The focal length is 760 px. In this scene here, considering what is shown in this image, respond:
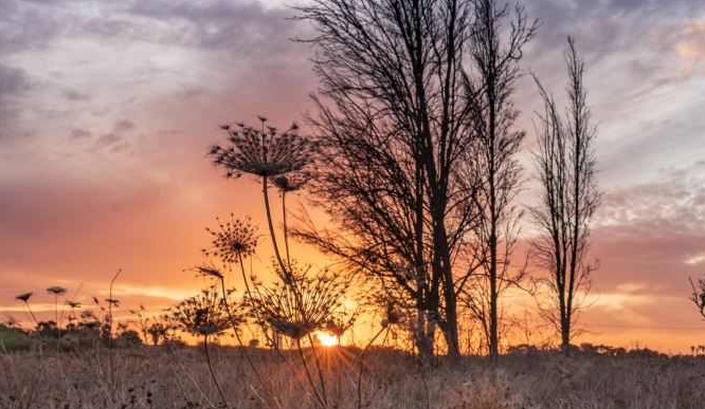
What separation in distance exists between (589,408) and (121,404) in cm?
426

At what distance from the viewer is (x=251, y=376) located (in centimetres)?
786

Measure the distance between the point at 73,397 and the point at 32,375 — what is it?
1.85m

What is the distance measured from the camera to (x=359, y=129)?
11.9m

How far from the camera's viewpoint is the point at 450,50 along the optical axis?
12.3 meters

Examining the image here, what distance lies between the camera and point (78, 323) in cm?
748

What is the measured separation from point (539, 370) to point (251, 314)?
669cm

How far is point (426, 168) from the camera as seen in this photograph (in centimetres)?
1202

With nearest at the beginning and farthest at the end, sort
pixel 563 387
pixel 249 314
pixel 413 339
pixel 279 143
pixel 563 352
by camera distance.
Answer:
1. pixel 279 143
2. pixel 249 314
3. pixel 563 387
4. pixel 413 339
5. pixel 563 352

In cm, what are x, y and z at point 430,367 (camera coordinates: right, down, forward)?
(110, 227, 1044)

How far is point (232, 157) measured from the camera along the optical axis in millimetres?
5014

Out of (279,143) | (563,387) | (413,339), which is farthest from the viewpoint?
(413,339)

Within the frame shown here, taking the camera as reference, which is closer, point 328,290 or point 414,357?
point 328,290

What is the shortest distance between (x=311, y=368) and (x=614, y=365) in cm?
626

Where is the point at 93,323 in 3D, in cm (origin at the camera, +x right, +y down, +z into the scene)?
(-233, 110, 737)

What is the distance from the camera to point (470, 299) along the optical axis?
12727 mm

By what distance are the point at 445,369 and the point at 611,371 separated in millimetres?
2655

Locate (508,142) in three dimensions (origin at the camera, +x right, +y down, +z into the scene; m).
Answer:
(2.83, -1.13, 13.40)

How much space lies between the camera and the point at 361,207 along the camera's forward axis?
12002 mm

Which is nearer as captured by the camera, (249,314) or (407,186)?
(249,314)

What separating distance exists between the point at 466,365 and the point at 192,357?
12.6ft

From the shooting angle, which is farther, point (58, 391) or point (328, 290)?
point (328, 290)

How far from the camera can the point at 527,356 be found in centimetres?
1423
